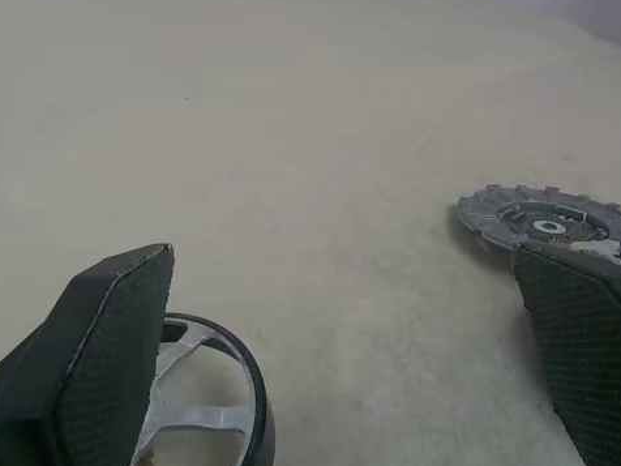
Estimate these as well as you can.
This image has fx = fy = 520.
Need depth of the spoked rotor at <196, 422> from the camera. Roughly is fine.
Answer: Roughly 14cm.
Along the viewing direction, how far away is pixel <99, 277>? Roughly is fine.
Answer: Roughly 8cm.
Compared to pixel <476, 437>, how much farther from the lens is pixel <551, 206>? Roughly is fine.
Answer: Roughly 7cm.
